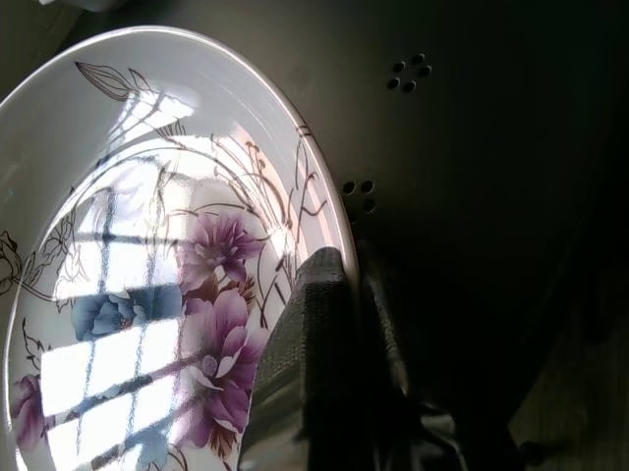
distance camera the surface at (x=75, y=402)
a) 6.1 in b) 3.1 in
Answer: a)
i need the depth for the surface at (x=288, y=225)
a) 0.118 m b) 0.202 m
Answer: a)
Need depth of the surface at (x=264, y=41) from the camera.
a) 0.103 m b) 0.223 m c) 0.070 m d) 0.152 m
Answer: b)
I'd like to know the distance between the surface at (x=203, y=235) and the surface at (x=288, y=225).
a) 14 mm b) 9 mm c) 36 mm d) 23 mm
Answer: c)
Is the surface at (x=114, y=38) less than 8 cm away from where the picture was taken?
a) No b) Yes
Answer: a)
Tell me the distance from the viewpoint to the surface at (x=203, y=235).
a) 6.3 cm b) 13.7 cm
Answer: b)
